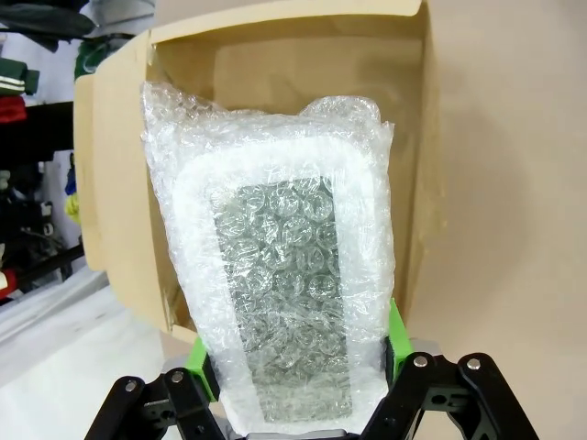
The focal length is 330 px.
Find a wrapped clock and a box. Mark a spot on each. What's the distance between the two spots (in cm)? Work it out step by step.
Wrapped clock: pixel (284, 275), depth ≈ 10.7 cm
Box: pixel (275, 55), depth ≈ 24.9 cm
Difference across the image ≈ 15.7 cm
Depth difference = 24.9 - 10.7 = 14.2 cm
Distance = sqrt(difference across the image^2 + depth difference^2) = sqrt(15.7^2 + 14.2^2) = 21.2 cm
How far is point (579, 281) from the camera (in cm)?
21.0
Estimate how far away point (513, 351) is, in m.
0.247
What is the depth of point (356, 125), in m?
0.103
